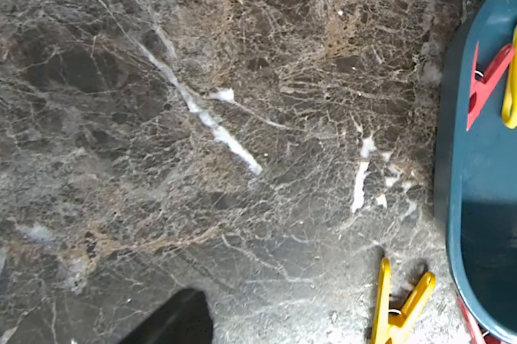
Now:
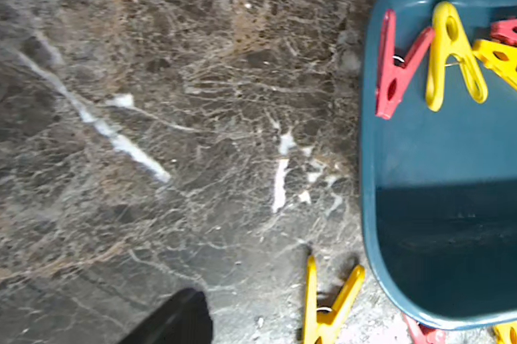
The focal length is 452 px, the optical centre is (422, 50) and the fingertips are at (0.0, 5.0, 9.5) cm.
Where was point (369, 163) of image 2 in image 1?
[457, 172]
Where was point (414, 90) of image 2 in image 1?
[492, 106]
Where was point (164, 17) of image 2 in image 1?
[266, 19]
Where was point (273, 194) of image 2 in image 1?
[352, 195]
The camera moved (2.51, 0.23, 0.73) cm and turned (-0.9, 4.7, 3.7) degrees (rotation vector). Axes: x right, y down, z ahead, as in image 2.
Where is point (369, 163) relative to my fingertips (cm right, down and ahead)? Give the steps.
In image 1: (457, 172)
Lens distortion: small
With the camera's turn undone = (457, 172) rotated by (0.9, -4.7, -3.7) degrees = (427, 163)
Disparity in x = 427 - 369 = 58 px
Pixels from centre = 427 - 422 = 5 px
Depth = (focal length * move right - pixels from centre * move ahead) / disparity = (452 * 2.51 - 5 * 0.73) / 58 = (1134.52 - 3.65) / 58 = 1130.87 / 58 = 19.5 cm
Right of the camera ≈ -2.3 cm
Down from the camera ≈ 4.6 cm
From the fingertips = (right, down, depth) - fingertips = (-2.3, 4.6, 19.5) - (0.0, 5.0, 9.5) = (-2.3, -0.4, 10.0) cm
Between the fingers? no
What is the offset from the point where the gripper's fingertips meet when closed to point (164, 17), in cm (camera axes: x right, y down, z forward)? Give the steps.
In image 1: (266, 19)
Lens distortion: small
With the camera's turn undone = (266, 19) rotated by (0.9, -4.7, -3.7) degrees = (221, 22)
Disparity in x = 221 - 164 = 57 px
Pixels from centre = 221 - 422 = -201 px
Depth = (focal length * move right - pixels from centre * move ahead) / disparity = (452 * 2.51 - (-201) * 0.73) / 57 = (1134.52 - (-146.73)) / 57 = 1281.25 / 57 = 22.5 cm
Right of the camera = (x - centre x) * depth / focal length = (164 - 422) * 22.5 / 452 = -12.8 cm
Down from the camera = (y - centre y) * depth / focal length = (17 - 50) * 22.5 / 452 = -1.6 cm
From the fingertips = (right, down, depth) - fingertips = (-12.8, -1.6, 22.5) - (0.0, 5.0, 9.5) = (-12.8, -6.6, 13.0) cm
Between the fingers? no
